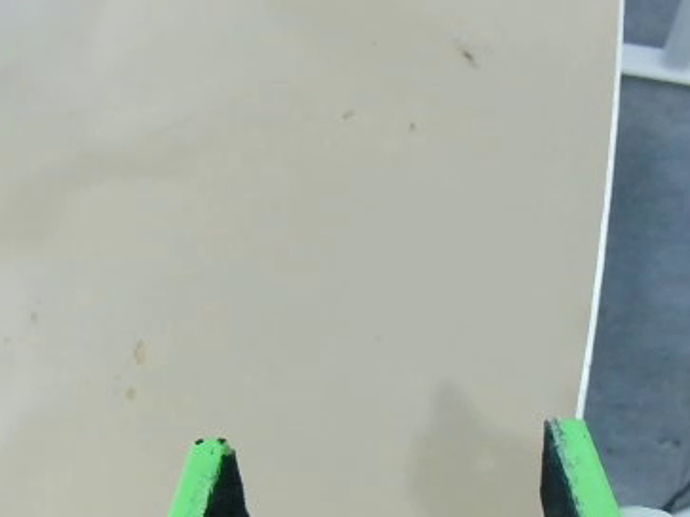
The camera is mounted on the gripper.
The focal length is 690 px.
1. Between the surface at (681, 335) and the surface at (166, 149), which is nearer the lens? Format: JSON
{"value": "surface at (166, 149)"}
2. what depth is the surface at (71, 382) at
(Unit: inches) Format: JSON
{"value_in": 14}
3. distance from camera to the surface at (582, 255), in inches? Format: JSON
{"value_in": 12}
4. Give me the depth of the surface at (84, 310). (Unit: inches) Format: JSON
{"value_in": 14}
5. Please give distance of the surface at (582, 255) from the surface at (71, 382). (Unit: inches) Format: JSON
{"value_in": 11}
